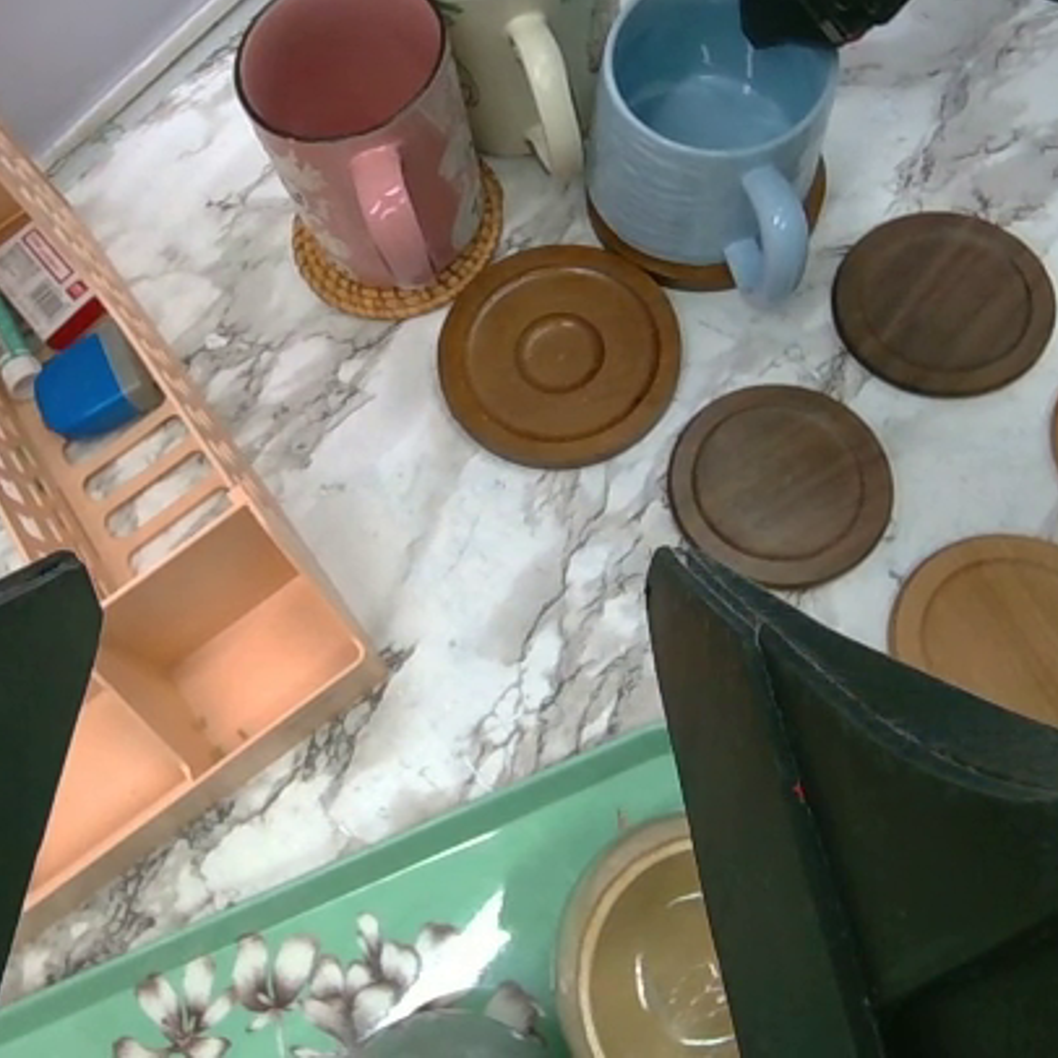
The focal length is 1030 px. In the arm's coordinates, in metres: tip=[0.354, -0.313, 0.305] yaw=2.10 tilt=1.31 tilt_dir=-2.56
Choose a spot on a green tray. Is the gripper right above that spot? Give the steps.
Green tray: pixel (441, 913)
Going straight down, the gripper lands at: (531, 780)
Gap right in the image ≈ -0.038 m
Gap up in the image ≈ -0.046 m
Image right, in the arm's axes = (cos(yaw), sin(yaw)) = (cos(2.10), sin(2.10)) = (-0.505, 0.863)
Image up, in the arm's axes = (-sin(yaw), cos(yaw)) = (-0.863, -0.505)
Move = gap right * image right + gap up * image up = -0.038 * (-0.505, 0.863) + (-0.046) * (-0.863, -0.505) = (0.059, -0.010) m
Target = tip + move = (0.354, -0.313) + (0.059, -0.010) = (0.413, -0.323) m
Distance to move = sqrt(0.059^2 + (-0.010)^2) = 0.060 m
Lined up (within 0.02 m)? 0.060 >= 0.02, so no
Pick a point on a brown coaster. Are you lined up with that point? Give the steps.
Brown coaster: pixel (561, 340)
Going straight down, the gripper lands at: (531, 780)
Gap right in the image ≈ 0.024 m
Gap up in the image ≈ 0.192 m
Image right, in the arm's axes = (cos(yaw), sin(yaw)) = (cos(2.10), sin(2.10)) = (-0.505, 0.863)
Image up, in the arm's axes = (-sin(yaw), cos(yaw)) = (-0.863, -0.505)
Move = gap right * image right + gap up * image up = 0.024 * (-0.505, 0.863) + 0.192 * (-0.863, -0.505) = (-0.178, -0.076) m
Target = tip + move = (0.354, -0.313) + (-0.178, -0.076) = (0.176, -0.389) m
Distance to move = sqrt((-0.178)^2 + (-0.076)^2) = 0.194 m
Lined up (within 0.02 m)? 0.194 >= 0.02, so no
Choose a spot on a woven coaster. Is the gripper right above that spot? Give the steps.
Woven coaster: pixel (342, 290)
Going straight down, the gripper lands at: (531, 780)
Gap right in the image ≈ -0.080 m
Gap up in the image ≈ 0.232 m
Image right, in the arm's axes = (cos(yaw), sin(yaw)) = (cos(2.10), sin(2.10)) = (-0.505, 0.863)
Image up, in the arm's axes = (-sin(yaw), cos(yaw)) = (-0.863, -0.505)
Move = gap right * image right + gap up * image up = -0.080 * (-0.505, 0.863) + 0.232 * (-0.863, -0.505) = (-0.160, -0.186) m
Target = tip + move = (0.354, -0.313) + (-0.160, -0.186) = (0.194, -0.499) m
Distance to move = sqrt((-0.160)^2 + (-0.186)^2) = 0.245 m
Lined up (within 0.02 m)? 0.245 >= 0.02, so no
